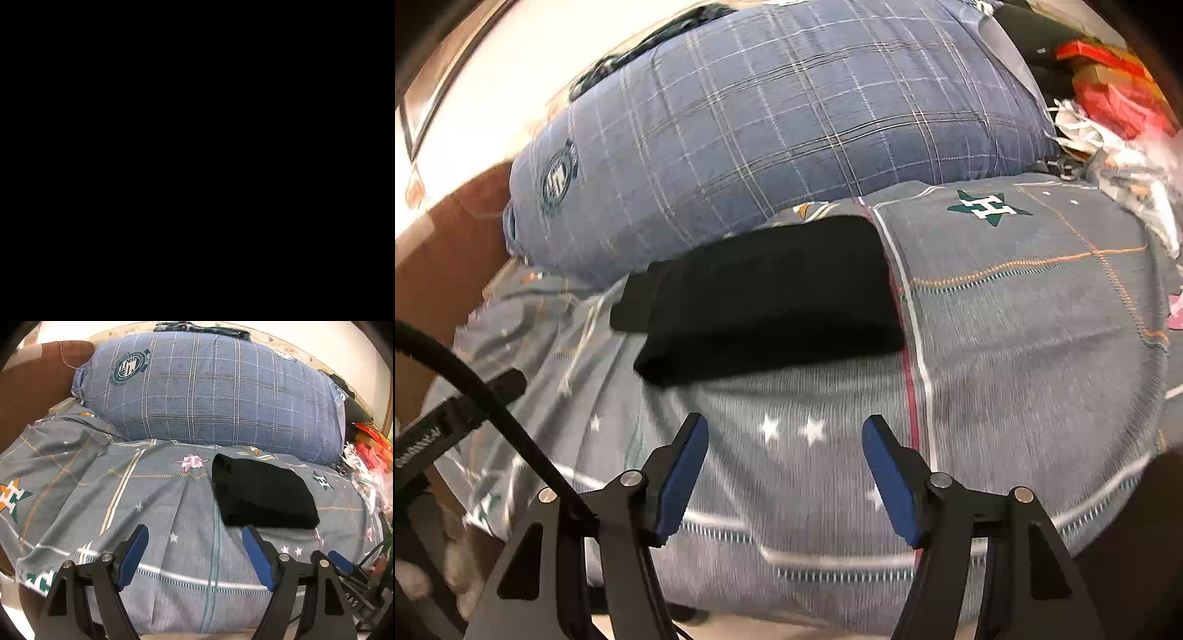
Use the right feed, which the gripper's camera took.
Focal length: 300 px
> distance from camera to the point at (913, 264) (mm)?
251 mm.
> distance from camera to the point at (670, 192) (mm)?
474 mm.
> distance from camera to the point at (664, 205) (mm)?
487 mm.
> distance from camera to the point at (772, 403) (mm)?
210 mm.
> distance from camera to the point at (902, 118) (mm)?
376 mm.
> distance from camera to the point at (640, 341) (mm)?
309 mm.
